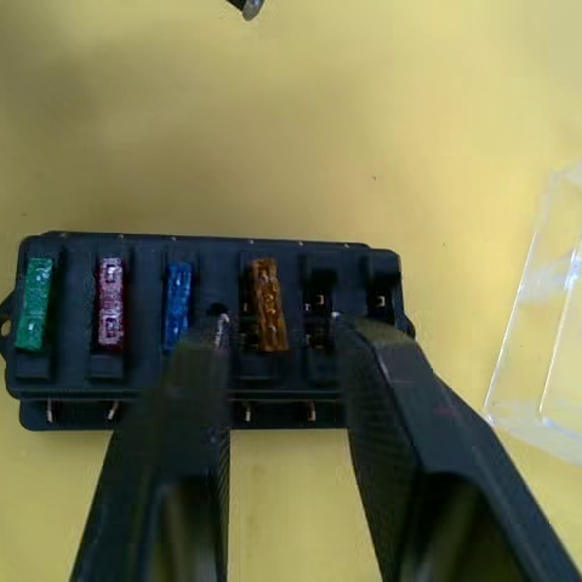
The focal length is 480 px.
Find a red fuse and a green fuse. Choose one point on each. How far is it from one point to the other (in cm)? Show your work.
Red fuse: pixel (113, 302), depth ≈ 10.8 cm
Green fuse: pixel (36, 304), depth ≈ 10.4 cm
Offset across the image ≈ 1.6 cm
Depth offset = 10.8 - 10.4 = 0.4 cm
Total distance = sqrt(offset across the image^2 + depth offset^2) = sqrt(1.6^2 + 0.4^2) = 1.6 cm
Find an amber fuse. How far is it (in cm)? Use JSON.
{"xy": [266, 304], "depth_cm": 11.1}
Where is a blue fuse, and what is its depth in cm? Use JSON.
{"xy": [177, 304], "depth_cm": 11.0}
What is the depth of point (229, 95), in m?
0.155
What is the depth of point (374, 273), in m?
0.118
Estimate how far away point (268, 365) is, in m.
0.111
